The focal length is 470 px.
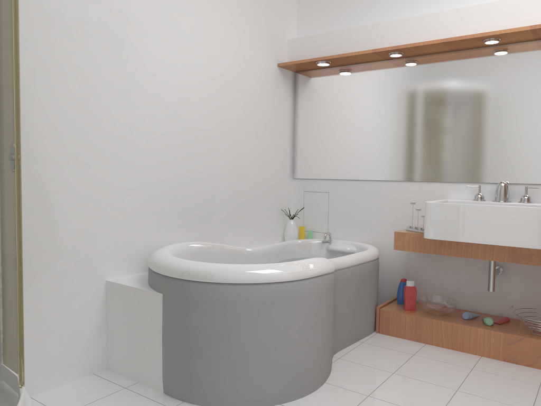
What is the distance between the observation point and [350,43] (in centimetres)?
348

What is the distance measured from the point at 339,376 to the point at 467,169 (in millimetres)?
1633

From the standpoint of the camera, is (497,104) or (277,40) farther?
(277,40)

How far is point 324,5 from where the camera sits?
3.75 metres

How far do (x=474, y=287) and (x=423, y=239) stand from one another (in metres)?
0.55

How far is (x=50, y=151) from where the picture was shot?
7.35ft

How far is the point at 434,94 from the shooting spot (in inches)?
129

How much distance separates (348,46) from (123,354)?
2.60 metres

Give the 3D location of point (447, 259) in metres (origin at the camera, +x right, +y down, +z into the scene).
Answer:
(1.23, 0.40, 3.27)

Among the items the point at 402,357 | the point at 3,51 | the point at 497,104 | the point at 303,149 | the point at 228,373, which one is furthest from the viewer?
the point at 303,149

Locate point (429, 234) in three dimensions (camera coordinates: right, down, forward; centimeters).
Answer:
(95, 19, 279)

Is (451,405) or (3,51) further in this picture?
(451,405)

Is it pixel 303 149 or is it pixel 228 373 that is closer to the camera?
pixel 228 373

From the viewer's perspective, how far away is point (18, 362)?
175 centimetres

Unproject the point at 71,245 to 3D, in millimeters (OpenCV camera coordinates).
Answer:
(-1000, 213, 2349)

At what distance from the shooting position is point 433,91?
327cm

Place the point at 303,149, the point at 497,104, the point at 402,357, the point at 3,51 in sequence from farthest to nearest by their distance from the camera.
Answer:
the point at 303,149
the point at 497,104
the point at 402,357
the point at 3,51

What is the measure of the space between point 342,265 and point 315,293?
597 millimetres

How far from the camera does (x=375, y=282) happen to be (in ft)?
10.5

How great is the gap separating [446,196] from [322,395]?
5.52 ft

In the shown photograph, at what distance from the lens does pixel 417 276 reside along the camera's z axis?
3397 mm

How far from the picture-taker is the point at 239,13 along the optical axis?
331 cm

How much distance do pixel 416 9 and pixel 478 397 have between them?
100 inches
